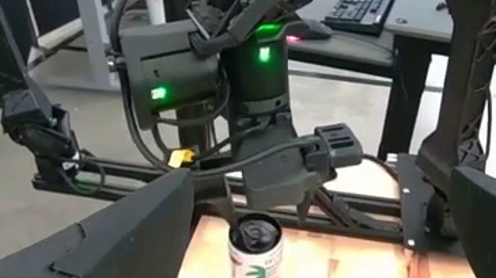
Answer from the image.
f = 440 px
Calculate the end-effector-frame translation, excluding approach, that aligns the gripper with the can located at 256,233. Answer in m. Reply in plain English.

Jog 0.040 metres left and 0.223 metres down.

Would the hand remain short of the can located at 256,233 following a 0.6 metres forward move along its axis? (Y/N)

N

